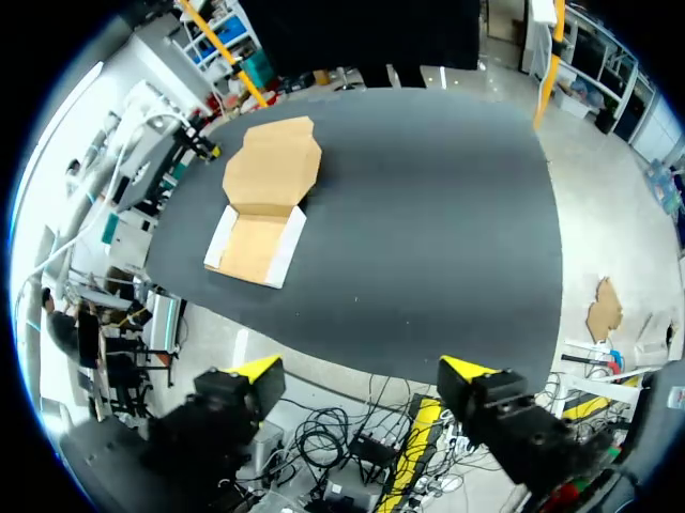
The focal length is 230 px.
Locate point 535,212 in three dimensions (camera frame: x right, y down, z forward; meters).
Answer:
(0.327, -0.114, 0.306)

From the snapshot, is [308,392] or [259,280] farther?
[308,392]

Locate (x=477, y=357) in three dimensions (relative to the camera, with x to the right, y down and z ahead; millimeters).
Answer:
(175, 122, 279)

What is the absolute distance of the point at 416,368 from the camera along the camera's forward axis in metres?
0.297

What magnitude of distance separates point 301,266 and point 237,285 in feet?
0.509

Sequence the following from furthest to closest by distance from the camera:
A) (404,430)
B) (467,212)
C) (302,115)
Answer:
(404,430) → (302,115) → (467,212)

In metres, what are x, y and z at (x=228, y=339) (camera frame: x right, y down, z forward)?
(-0.863, 0.436, 1.271)

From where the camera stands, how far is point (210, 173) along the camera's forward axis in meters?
0.570

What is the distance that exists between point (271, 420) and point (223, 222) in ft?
3.491

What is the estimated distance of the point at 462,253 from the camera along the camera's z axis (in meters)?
0.323

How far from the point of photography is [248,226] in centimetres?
44.1

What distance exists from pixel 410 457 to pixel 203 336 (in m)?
1.561

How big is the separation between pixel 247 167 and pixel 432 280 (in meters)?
0.429

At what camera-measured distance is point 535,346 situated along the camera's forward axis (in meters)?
0.256

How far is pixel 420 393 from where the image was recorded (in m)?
0.906

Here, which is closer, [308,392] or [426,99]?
[426,99]

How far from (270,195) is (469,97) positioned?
57.8cm

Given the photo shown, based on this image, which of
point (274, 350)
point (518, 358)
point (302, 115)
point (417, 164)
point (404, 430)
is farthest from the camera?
point (274, 350)

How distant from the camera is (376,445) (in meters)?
0.811

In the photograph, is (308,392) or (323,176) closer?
(323,176)

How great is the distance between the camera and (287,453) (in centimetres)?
82.9

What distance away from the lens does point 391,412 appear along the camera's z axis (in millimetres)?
866

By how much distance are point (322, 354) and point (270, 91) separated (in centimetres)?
299.1
